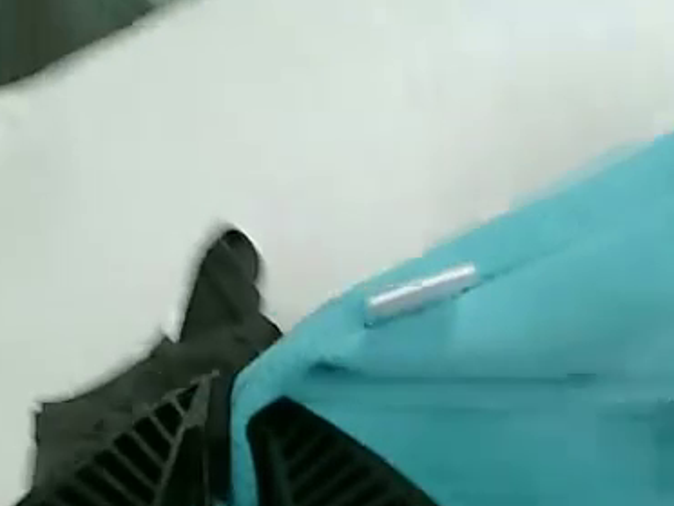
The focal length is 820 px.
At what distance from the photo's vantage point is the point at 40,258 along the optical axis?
0.56 meters

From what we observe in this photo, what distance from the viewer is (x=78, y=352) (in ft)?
1.66

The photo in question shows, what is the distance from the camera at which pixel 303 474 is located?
0.11m

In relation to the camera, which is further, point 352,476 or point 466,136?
point 466,136

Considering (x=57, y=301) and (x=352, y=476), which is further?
(x=57, y=301)

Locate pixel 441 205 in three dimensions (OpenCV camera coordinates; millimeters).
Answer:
(53, -24, 423)

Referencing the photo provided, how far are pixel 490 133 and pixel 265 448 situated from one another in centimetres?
33.8

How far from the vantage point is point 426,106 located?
45.3 centimetres

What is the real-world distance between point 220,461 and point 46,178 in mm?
514

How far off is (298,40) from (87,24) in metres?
0.68

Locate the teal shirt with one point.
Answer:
(568,396)

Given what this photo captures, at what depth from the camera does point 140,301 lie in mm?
499

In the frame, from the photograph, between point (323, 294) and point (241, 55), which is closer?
point (323, 294)

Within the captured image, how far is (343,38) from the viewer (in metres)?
0.50

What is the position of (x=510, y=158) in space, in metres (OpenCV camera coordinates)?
(0.085, -0.046, 0.416)

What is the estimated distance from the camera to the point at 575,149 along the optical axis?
0.40m

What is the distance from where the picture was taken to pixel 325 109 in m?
0.49
